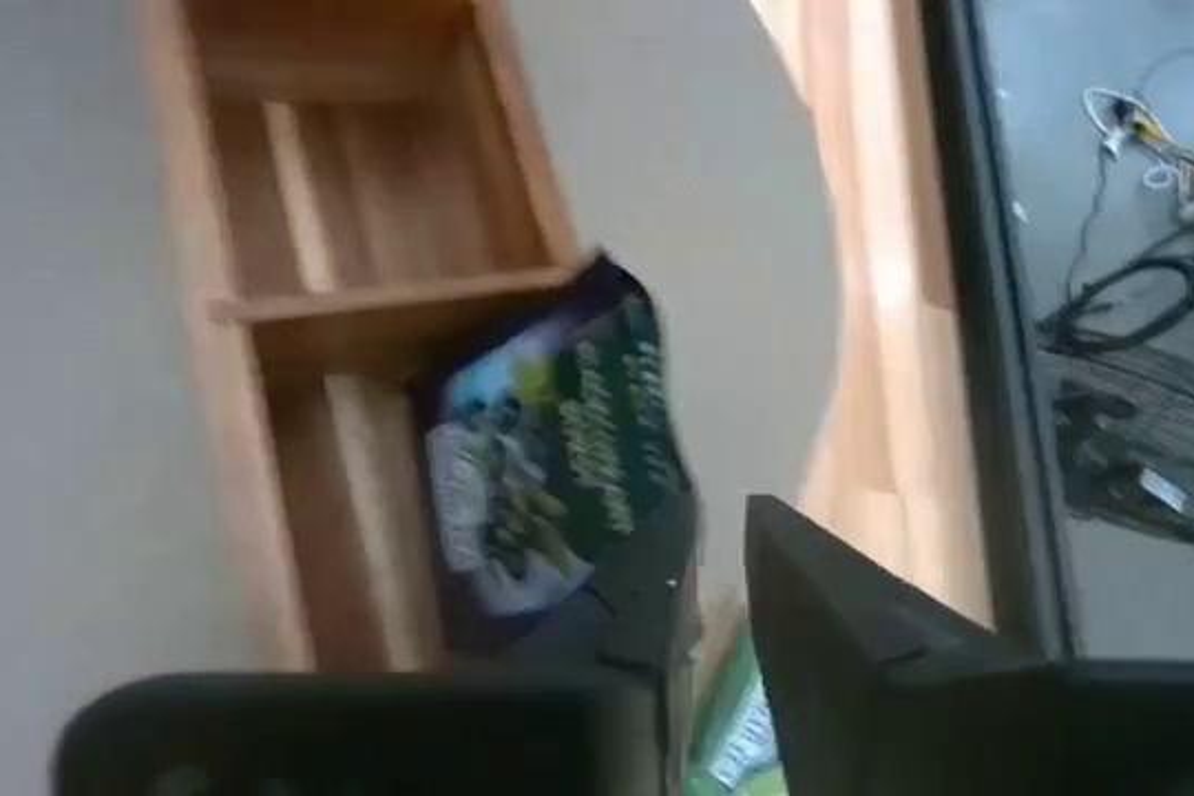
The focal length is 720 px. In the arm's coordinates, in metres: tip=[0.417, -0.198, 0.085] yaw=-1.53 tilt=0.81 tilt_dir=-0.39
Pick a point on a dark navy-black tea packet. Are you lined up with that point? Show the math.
Dark navy-black tea packet: pixel (549, 463)
Spot straight below the gripper: (558, 589)
Gap right in the image ~ -0.019 m
Gap up in the image ~ 0.018 m
Image right, in the arm's axes = (cos(yaw), sin(yaw)) = (cos(-1.53), sin(-1.53)) = (0.041, -0.999)
Image up, in the arm's axes = (-sin(yaw), cos(yaw)) = (0.999, 0.041)
Move = gap right * image right + gap up * image up = -0.019 * (0.041, -0.999) + 0.018 * (0.999, 0.041) = (0.017, 0.020) m
New position = tip + move = (0.417, -0.198) + (0.017, 0.020) = (0.434, -0.178) m
Distance to move = sqrt(0.017**2 + 0.020**2) = 0.026 m
Lined up (within 0.02 m)? 0.026 >= 0.02, so no
